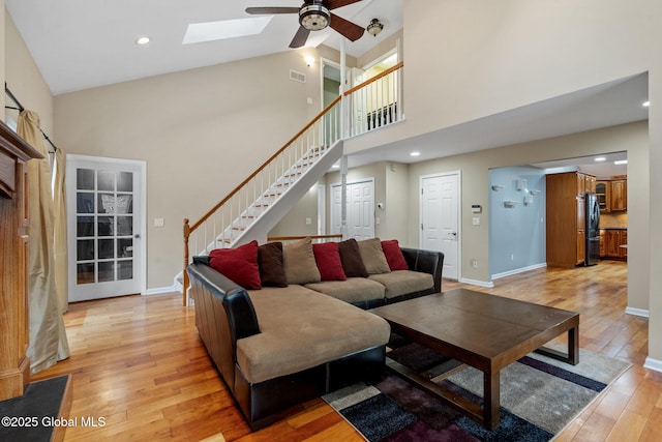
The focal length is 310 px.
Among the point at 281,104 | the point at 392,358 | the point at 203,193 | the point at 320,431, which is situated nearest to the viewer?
the point at 320,431

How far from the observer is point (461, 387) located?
81.7 inches

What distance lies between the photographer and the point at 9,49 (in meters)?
2.38

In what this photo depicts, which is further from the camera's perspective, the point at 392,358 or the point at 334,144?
the point at 334,144

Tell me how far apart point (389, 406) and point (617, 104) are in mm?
3608

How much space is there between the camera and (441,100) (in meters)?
3.77

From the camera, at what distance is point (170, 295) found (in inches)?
181

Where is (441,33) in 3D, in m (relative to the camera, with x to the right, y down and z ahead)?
(1.35, -2.29, 3.75)

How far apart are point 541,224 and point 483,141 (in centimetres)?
381

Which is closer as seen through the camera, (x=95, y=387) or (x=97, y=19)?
(x=95, y=387)

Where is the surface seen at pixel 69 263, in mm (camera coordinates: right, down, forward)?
(-3516, 571, 4125)

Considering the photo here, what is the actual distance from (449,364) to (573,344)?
97 cm

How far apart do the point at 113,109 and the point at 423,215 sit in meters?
5.53

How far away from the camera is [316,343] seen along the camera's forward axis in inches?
71.1

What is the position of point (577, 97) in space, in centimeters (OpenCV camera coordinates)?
(232, -116, 288)

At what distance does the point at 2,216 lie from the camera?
1377 millimetres

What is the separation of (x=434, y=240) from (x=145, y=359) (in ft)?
16.7

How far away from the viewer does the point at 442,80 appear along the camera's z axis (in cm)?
374

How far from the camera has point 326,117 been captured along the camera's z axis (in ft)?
23.0

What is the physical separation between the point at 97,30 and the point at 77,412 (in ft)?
10.5

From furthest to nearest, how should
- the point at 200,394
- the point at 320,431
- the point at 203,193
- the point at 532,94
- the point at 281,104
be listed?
the point at 281,104, the point at 203,193, the point at 532,94, the point at 200,394, the point at 320,431

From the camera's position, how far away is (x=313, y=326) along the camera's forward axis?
1.95 meters
